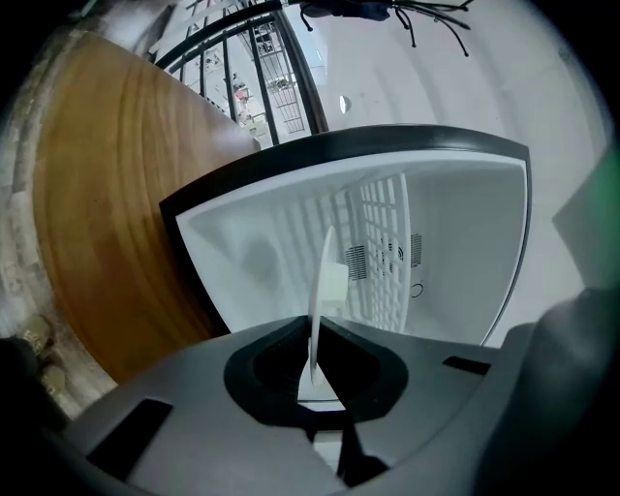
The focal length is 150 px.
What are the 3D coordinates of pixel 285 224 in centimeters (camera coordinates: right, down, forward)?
(-5.7, -5.6, 33.0)

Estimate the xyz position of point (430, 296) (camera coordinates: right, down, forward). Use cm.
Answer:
(33.9, 13.6, 33.4)

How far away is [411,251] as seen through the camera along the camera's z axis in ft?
1.079

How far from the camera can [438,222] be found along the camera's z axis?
0.913 feet

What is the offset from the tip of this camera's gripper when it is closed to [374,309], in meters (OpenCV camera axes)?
(0.166, 0.112, 0.253)

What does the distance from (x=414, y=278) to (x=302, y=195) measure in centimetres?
36.3

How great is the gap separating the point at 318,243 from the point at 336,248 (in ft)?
0.149

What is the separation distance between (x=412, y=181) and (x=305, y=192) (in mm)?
244

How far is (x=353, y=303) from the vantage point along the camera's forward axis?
390 mm

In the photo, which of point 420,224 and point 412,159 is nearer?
point 412,159

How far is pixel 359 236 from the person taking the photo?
331 millimetres

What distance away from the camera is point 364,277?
0.364 m

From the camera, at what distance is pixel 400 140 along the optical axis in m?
0.095

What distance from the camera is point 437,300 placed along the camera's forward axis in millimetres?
310

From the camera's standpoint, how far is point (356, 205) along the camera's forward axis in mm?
308

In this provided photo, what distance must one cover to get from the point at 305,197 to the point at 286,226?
0.079 metres

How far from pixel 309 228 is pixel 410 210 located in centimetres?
24.2

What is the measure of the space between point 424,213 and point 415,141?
275 mm

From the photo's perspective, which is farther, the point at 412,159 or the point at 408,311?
the point at 408,311

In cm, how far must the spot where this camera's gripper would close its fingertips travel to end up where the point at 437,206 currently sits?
35.8

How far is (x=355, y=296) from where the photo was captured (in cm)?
38.3

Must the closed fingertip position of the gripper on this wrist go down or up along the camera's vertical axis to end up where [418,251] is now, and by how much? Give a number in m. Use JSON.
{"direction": "up", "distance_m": 0.047}

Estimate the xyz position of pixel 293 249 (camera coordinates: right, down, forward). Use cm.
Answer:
(-4.1, 0.2, 35.1)
